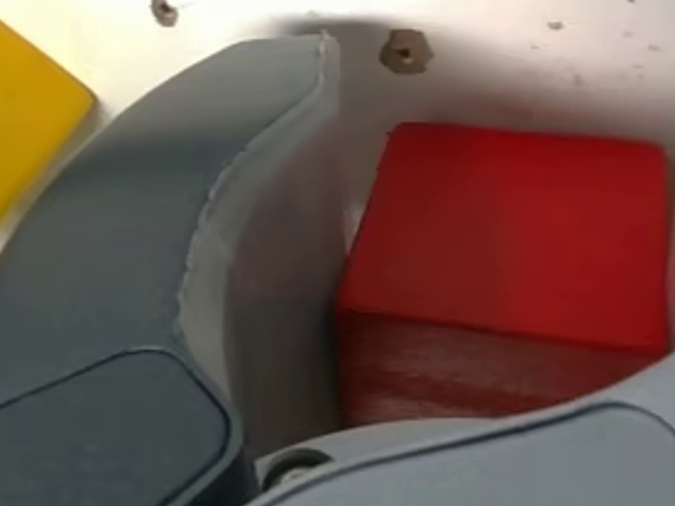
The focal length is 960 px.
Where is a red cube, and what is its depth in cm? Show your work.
Position in the image: (505, 272)
Edges: (346, 275), (663, 275)
Apparent span = 663 - 346 = 317 px
Physical span ≈ 3.9 cm
Distance = focal length · physical span / apparent span = 960 · 3.9 / 317 = 11.8 cm
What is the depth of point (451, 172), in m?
0.14
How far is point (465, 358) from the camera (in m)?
0.12
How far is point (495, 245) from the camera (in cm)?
12.2
